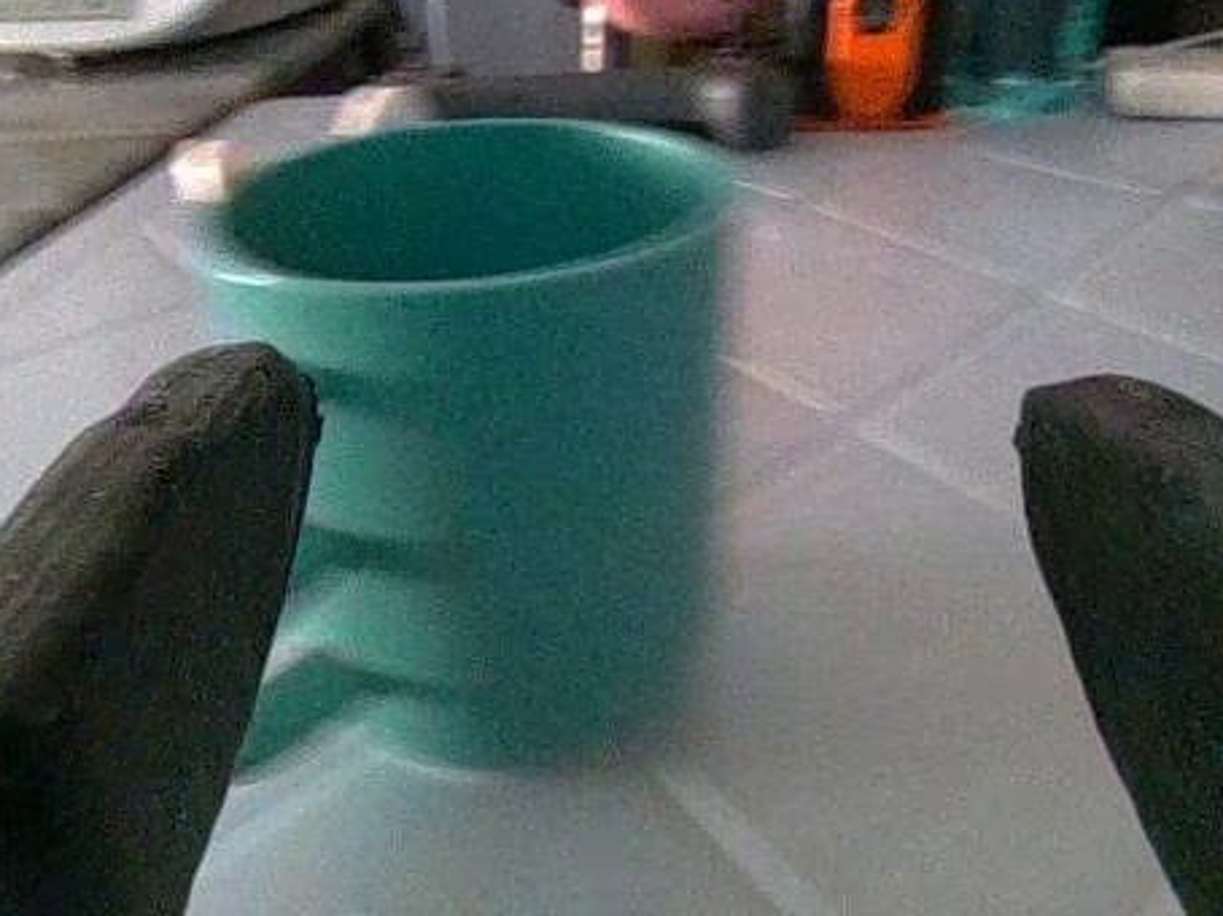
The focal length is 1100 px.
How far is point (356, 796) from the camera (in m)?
0.185
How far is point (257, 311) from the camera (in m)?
0.139
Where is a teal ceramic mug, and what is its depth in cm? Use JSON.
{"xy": [491, 295], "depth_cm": 13.4}
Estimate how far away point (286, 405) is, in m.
0.092
